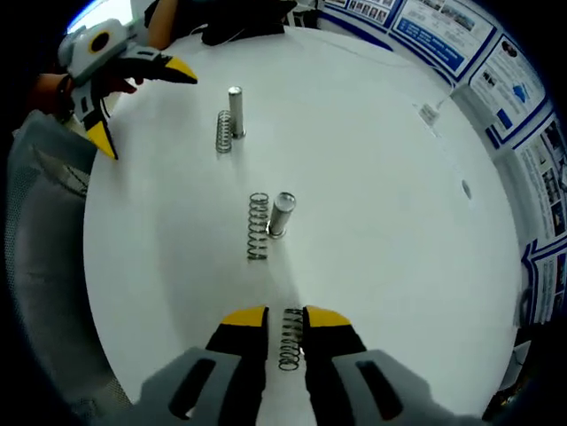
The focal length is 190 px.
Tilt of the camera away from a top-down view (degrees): 22
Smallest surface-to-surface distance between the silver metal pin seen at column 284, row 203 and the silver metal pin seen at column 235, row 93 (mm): 98
